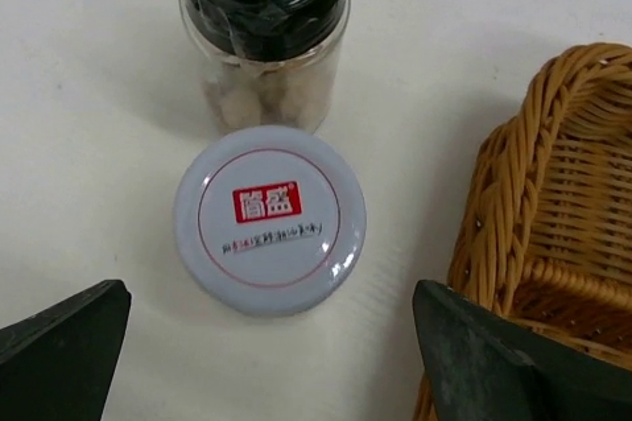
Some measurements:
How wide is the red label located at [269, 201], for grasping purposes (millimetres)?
11 millimetres or so.
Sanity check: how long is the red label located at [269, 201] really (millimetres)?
Estimated 20 millimetres.
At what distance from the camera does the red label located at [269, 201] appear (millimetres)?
Roughly 160 millimetres from the viewpoint.
